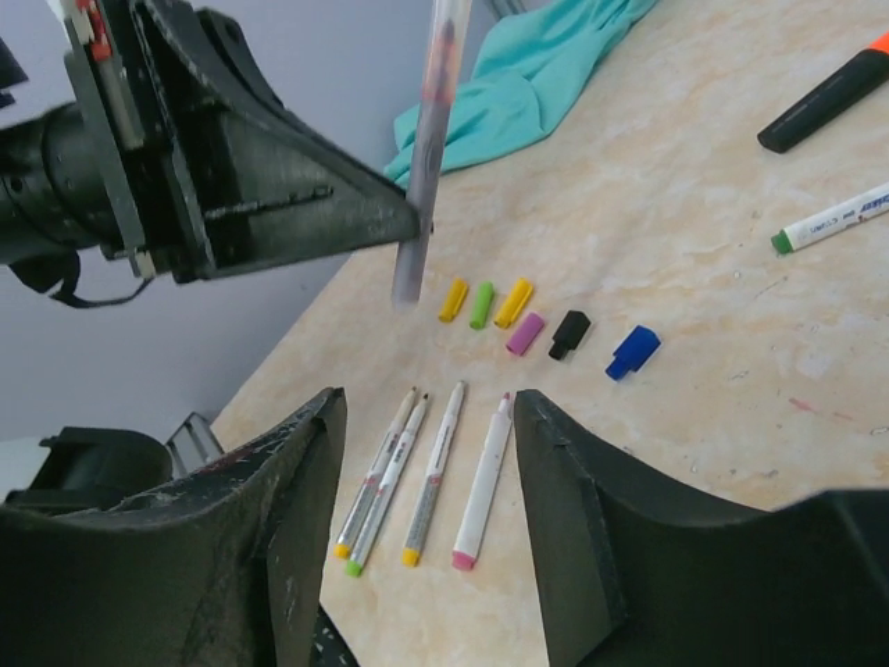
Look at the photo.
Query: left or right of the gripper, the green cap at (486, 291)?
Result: right
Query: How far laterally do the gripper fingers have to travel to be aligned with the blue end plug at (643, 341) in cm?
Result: right: 11.5
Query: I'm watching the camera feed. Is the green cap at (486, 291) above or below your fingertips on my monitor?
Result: above
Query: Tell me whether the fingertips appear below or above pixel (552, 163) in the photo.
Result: below
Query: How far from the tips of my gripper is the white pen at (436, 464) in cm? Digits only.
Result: 20.5
